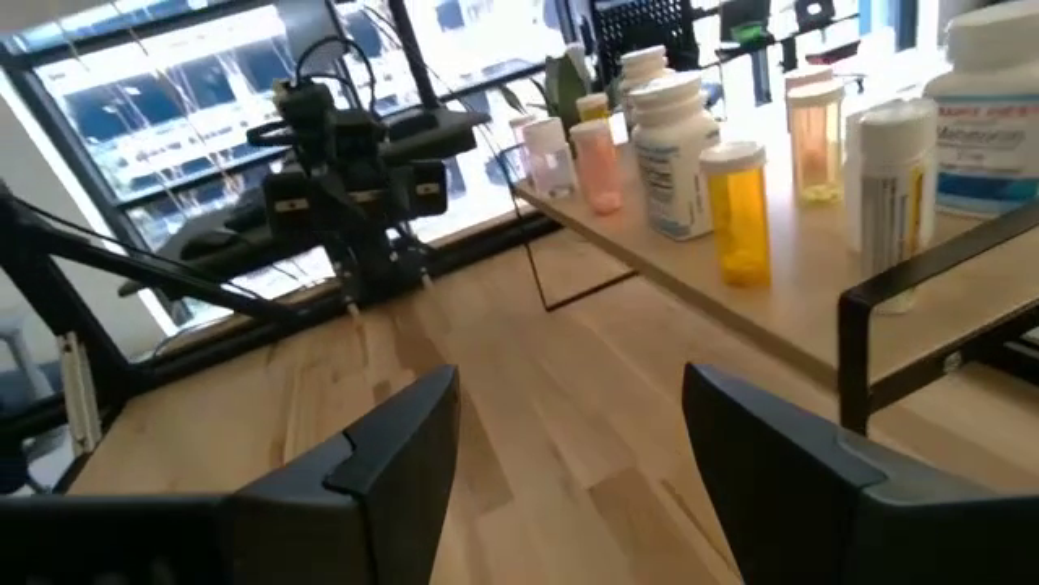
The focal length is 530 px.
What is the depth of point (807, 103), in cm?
26.8
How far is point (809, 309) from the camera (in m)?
0.213
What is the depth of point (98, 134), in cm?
255.7
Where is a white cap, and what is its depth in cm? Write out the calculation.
Pixel: (731, 156)
Opposite edges: (701, 161), (765, 153)
Apparent size = sqrt((765 - 701)^2 + (161 - 153)^2) = 64 px
Actual size ≈ 2.5 cm
Distance from the camera = focal length * actual size / apparent size = 530 * 2.5 / 64 = 20.7 cm
